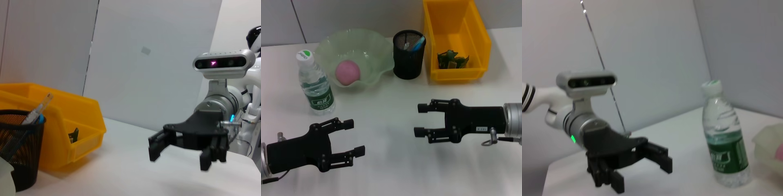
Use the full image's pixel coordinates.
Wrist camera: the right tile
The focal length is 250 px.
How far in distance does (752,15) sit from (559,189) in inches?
24.14

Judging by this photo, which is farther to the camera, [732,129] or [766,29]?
[766,29]

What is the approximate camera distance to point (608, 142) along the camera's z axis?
1.137 ft

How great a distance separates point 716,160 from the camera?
402 millimetres

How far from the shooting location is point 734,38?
2.335 ft

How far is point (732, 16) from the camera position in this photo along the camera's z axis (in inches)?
27.06

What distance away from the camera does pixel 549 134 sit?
2.500 ft

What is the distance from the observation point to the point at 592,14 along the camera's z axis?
0.778m

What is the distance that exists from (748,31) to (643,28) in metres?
0.340

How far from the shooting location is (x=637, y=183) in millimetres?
500

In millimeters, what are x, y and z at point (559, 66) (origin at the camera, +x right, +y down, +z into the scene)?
(-292, -100, 763)

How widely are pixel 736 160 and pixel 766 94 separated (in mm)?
328

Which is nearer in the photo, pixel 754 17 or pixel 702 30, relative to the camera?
pixel 754 17

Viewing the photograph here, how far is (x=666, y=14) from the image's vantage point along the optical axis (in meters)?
0.848

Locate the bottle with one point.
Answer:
(724, 151)

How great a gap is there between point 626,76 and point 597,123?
462mm

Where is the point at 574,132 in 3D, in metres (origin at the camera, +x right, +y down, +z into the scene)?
(-0.124, 0.052, 0.382)

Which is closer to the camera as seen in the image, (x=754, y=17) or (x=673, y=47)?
(x=754, y=17)
